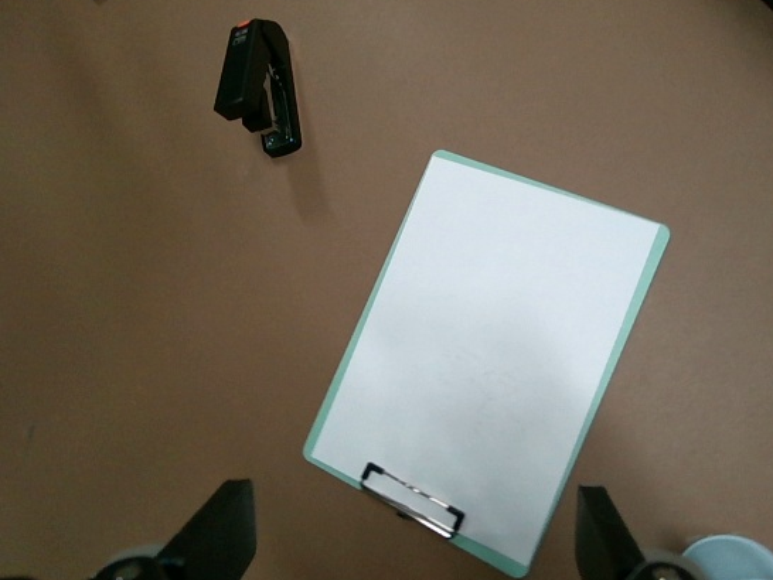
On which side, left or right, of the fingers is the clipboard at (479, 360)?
For the clipboard at (479, 360), it's right.
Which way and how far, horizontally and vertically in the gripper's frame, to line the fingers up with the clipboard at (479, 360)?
It's 3.3 cm right and 2.9 cm down.
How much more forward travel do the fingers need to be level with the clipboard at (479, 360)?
30.4 cm ahead.
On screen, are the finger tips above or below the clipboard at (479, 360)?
The finger tips appear below the clipboard at (479, 360) in the photo.
